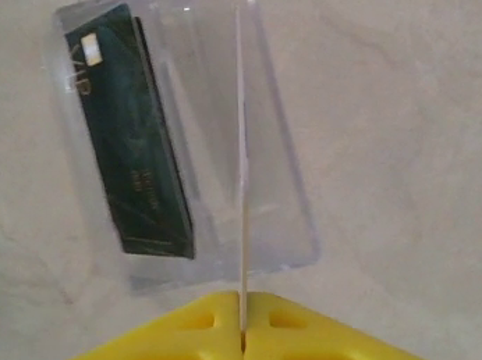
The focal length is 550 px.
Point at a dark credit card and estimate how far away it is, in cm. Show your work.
Location: (116, 82)
Opposite edges: (98, 17), (159, 254)
Size in pixels = sqrt((159 - 98)^2 + (254 - 17)^2) = 245 px
Real size: about 9.0 cm
Distance = focal length * real size / size in pixels = 550 * 9.0 / 245 = 20.2 cm
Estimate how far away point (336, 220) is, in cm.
24.1
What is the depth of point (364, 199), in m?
0.242
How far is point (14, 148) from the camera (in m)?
0.228
